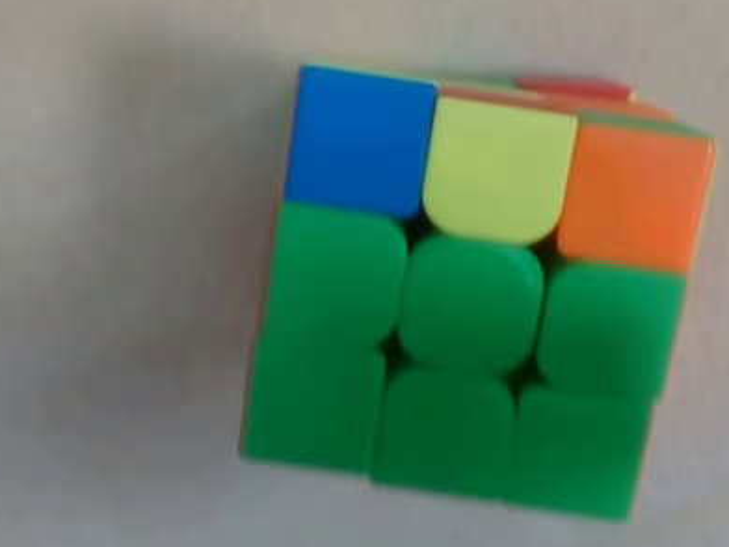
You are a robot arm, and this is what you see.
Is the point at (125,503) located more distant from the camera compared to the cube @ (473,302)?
Yep.
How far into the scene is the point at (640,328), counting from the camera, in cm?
13.7 cm.
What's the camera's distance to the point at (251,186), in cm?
20.2 cm.
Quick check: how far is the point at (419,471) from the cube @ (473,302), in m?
0.023 m.
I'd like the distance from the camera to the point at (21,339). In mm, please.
209 mm.
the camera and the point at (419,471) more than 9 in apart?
Nope.
